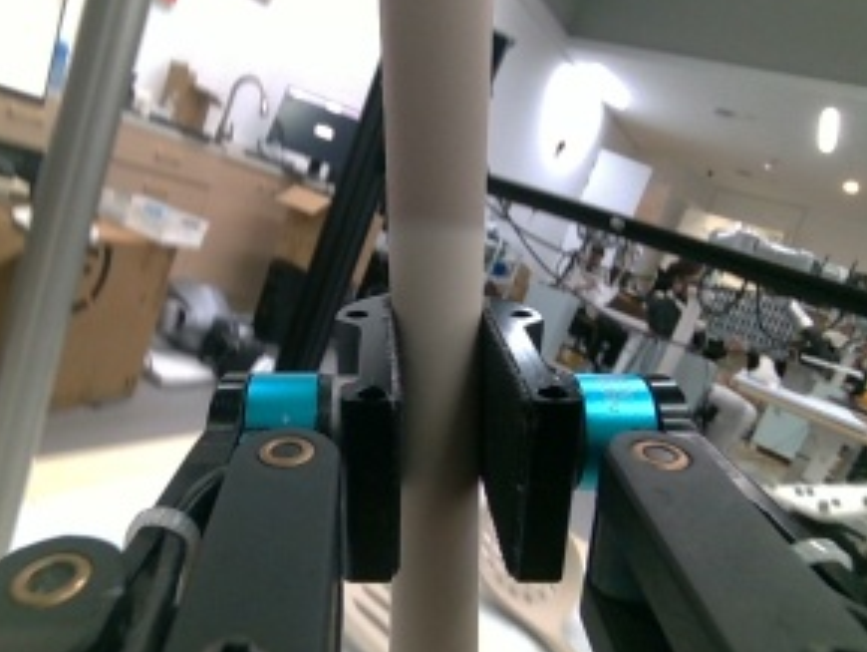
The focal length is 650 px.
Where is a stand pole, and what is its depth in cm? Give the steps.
Location: (58, 252)
Edges: (15, 279), (73, 294)
Size in pixels = sqrt((73 - 15)**2 + (294 - 279)**2) = 60 px
Physical size ~ 1.9 cm
Distance = focal length * physical size / size in pixels = 650 * 1.9 / 60 = 20.6 cm
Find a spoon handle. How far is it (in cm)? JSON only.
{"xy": [432, 309], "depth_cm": 9.5}
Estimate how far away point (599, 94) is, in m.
6.17
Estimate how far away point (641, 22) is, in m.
5.52
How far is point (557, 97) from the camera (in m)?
5.88
